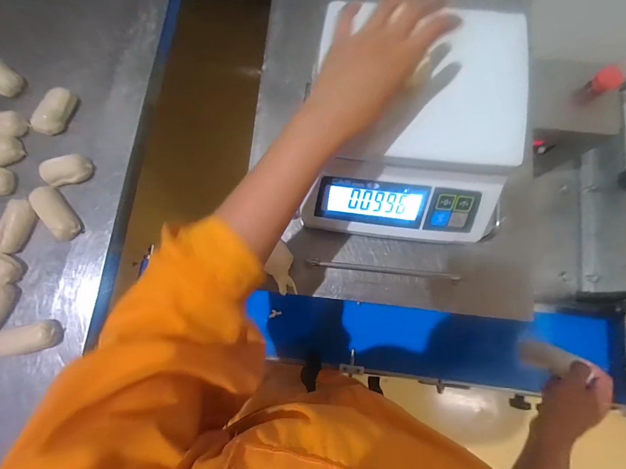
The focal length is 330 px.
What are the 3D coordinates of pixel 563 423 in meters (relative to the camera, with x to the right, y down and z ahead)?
(0.311, 0.238, 0.418)

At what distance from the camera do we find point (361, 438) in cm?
21.9

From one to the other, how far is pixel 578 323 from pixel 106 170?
0.945 meters

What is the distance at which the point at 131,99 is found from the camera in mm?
573

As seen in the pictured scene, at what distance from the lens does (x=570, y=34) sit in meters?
0.934

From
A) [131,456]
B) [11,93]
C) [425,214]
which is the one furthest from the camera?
[11,93]

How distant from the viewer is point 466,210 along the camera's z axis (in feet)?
1.395

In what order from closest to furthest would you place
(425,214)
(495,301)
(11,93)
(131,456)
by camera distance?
(131,456)
(425,214)
(495,301)
(11,93)

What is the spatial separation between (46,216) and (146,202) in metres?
0.192

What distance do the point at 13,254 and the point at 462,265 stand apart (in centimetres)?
70.4

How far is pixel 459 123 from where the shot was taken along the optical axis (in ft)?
1.334

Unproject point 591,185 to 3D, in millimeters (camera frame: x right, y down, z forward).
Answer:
(583, -101, 734)

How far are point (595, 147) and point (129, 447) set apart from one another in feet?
3.177

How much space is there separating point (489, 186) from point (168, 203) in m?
0.637

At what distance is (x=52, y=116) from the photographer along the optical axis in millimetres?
526

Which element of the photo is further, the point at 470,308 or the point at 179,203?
the point at 179,203

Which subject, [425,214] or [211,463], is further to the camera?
[425,214]

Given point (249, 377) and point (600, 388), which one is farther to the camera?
point (600, 388)

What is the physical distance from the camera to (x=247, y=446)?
198 millimetres

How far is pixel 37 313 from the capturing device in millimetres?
496

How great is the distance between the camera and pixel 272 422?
231 mm

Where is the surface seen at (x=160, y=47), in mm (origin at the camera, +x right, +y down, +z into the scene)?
(-286, -348, 612)

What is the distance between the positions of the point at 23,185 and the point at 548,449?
0.872m
